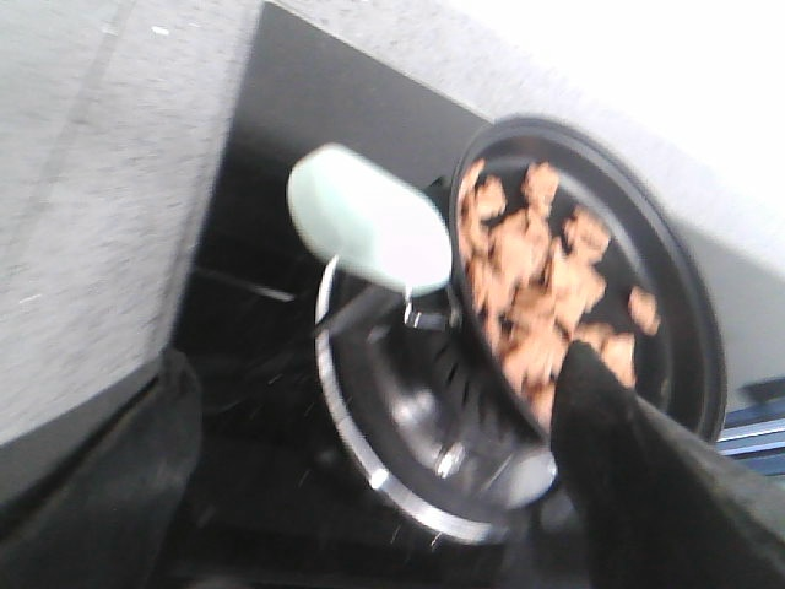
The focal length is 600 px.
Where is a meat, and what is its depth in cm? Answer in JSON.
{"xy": [642, 303], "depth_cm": 31.2}
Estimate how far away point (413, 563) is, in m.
0.26
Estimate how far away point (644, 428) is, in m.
0.08
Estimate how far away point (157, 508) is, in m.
0.09
